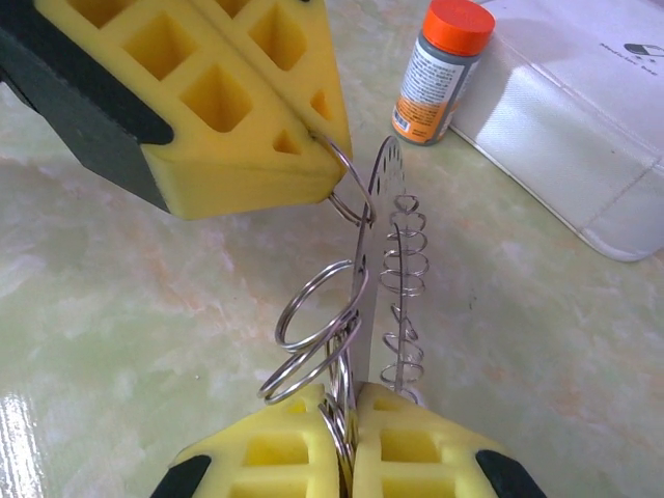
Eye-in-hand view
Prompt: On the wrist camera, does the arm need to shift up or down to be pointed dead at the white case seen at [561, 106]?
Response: Up

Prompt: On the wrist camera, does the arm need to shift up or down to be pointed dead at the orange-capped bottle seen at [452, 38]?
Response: Up

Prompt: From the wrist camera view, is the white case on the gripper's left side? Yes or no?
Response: No

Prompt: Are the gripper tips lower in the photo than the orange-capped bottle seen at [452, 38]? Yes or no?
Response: Yes

